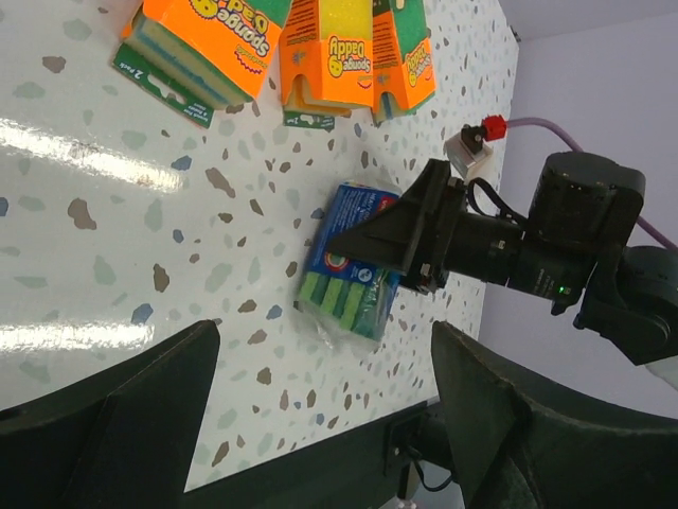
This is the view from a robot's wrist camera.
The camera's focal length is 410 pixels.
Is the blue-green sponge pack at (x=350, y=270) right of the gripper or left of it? right
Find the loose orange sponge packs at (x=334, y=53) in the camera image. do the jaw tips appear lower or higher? lower
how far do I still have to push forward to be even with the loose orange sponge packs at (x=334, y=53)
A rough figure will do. 25 cm
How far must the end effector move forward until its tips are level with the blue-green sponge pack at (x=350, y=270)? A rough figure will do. 16 cm
